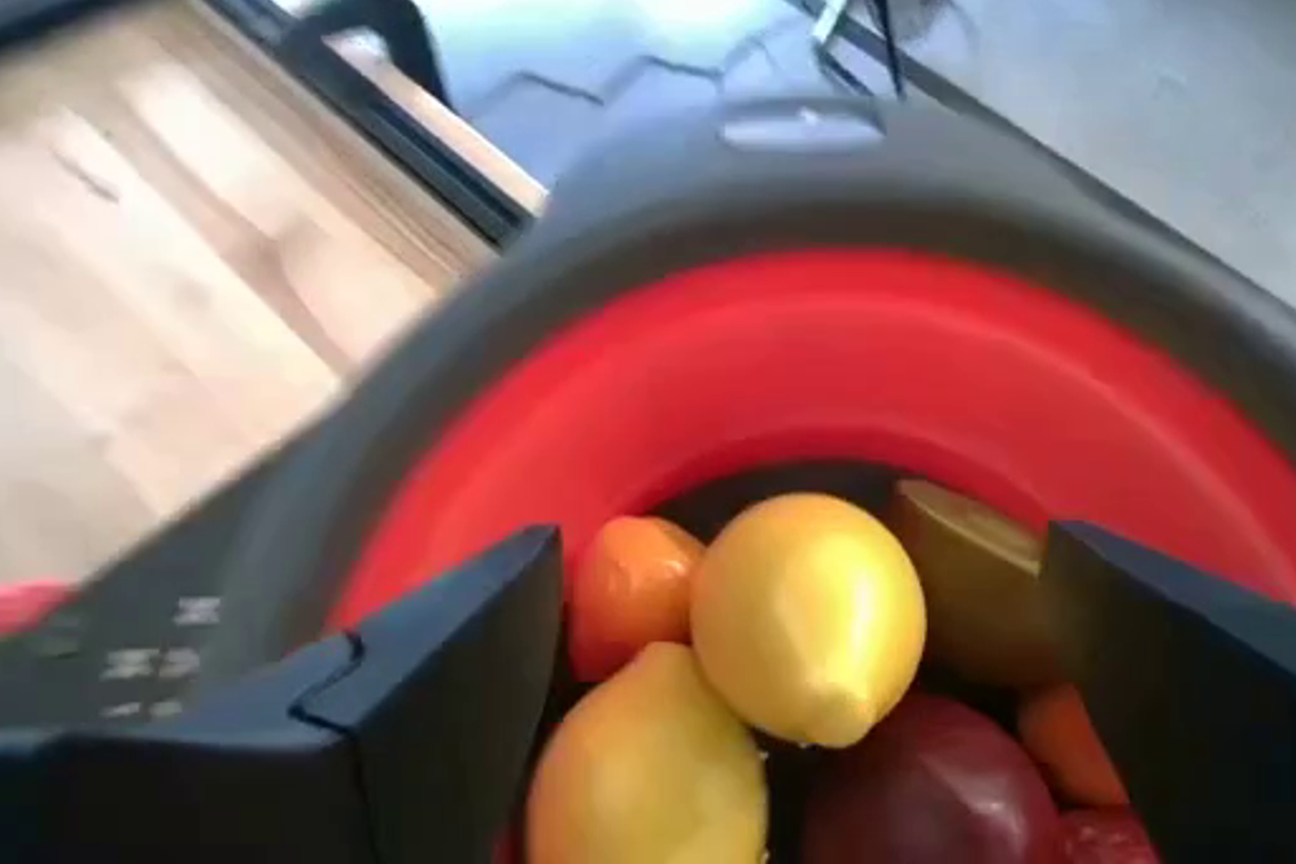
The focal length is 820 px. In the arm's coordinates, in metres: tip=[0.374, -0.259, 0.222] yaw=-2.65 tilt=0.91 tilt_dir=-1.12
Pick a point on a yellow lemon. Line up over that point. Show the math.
Yellow lemon: pixel (807, 617)
Going straight down, the gripper lands at: (798, 611)
Gap right in the picture: about 0.000 m
Gap up in the picture: about -0.001 m
Picture right, in the arm's axes = (cos(yaw), sin(yaw)) = (cos(-2.65), sin(-2.65)) = (-0.882, -0.472)
Picture up, in the arm's axes = (-sin(yaw), cos(yaw)) = (0.472, -0.882)
Move = gap right * picture right + gap up * picture up = 0.000 * (-0.882, -0.472) + (-0.001) * (0.472, -0.882) = (0.000, 0.001) m
New position = tip + move = (0.374, -0.259) + (0.000, 0.001) = (0.374, -0.258) m
Distance to move = sqrt(0.000^2 + 0.001^2) = 0.001 m
Lined up already (within 0.02 m)? 0.001 < 0.02, so yes
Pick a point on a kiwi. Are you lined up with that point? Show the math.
Kiwi: pixel (978, 574)
Going straight down, the gripper lands at: (798, 611)
Gap right in the picture: about 0.038 m
Gap up in the picture: about 0.015 m
Picture right, in the arm's axes = (cos(yaw), sin(yaw)) = (cos(-2.65), sin(-2.65)) = (-0.882, -0.472)
Picture up, in the arm's axes = (-sin(yaw), cos(yaw)) = (0.472, -0.882)
Move = gap right * picture right + gap up * picture up = 0.038 * (-0.882, -0.472) + 0.015 * (0.472, -0.882) = (-0.026, -0.031) m
New position = tip + move = (0.374, -0.259) + (-0.026, -0.031) = (0.348, -0.290) m
Distance to move = sqrt((-0.026)^2 + (-0.031)^2) = 0.040 m
Lined up (within 0.02 m)? 0.040 >= 0.02, so no
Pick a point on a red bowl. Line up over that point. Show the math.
Red bowl: pixel (673, 397)
Going straight down, the gripper lands at: (798, 611)
Gap right in the picture: about -0.024 m
Gap up in the picture: about 0.049 m
Picture right, in the arm's axes = (cos(yaw), sin(yaw)) = (cos(-2.65), sin(-2.65)) = (-0.882, -0.472)
Picture up, in the arm's axes = (-sin(yaw), cos(yaw)) = (0.472, -0.882)
Move = gap right * picture right + gap up * picture up = -0.024 * (-0.882, -0.472) + 0.049 * (0.472, -0.882) = (0.044, -0.032) m
New position = tip + move = (0.374, -0.259) + (0.044, -0.032) = (0.418, -0.291) m
Distance to move = sqrt(0.044^2 + (-0.032)^2) = 0.054 m
Lined up already (within 0.02 m)? 0.054 >= 0.02, so no
